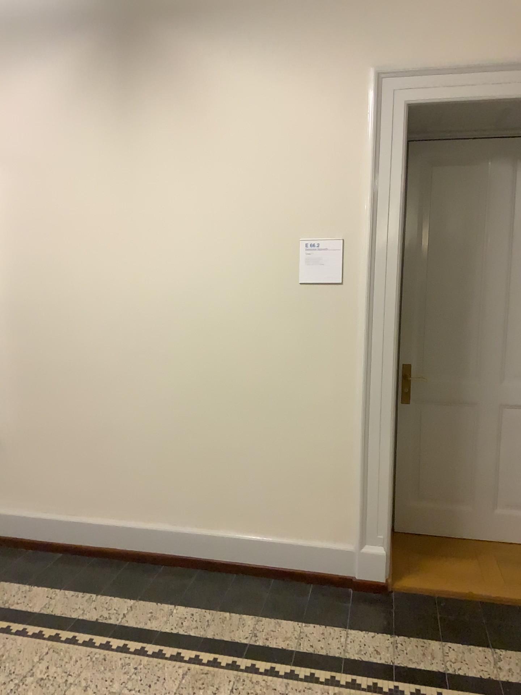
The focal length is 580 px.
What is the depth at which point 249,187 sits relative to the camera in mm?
2867

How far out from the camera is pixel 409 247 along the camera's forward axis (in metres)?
3.33

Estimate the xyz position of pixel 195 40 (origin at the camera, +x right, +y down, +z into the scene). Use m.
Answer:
(-0.32, -1.47, 2.85)

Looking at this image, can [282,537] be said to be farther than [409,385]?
No

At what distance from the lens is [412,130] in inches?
120

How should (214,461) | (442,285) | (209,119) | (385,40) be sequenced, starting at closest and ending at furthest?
1. (385,40)
2. (209,119)
3. (214,461)
4. (442,285)

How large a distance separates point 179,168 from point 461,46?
1.42 m

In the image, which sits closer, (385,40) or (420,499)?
(385,40)

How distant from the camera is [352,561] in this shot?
2.90 meters

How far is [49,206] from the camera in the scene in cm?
313

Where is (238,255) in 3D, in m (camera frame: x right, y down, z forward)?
(-0.10, -0.43, 2.92)

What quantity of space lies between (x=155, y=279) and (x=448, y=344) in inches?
66.8

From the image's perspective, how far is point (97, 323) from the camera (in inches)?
123

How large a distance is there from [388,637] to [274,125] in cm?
239

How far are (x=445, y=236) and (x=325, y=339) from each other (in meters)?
1.01

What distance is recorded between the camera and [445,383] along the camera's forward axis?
11.0ft

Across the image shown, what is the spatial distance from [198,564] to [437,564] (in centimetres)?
126

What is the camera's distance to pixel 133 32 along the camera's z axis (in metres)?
2.92

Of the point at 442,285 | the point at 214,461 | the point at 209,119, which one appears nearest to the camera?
the point at 209,119

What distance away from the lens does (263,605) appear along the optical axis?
2719 mm

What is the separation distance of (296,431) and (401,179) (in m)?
1.34

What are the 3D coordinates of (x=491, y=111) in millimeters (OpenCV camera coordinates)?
(1102, -1086, 2752)

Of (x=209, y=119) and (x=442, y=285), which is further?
(x=442, y=285)
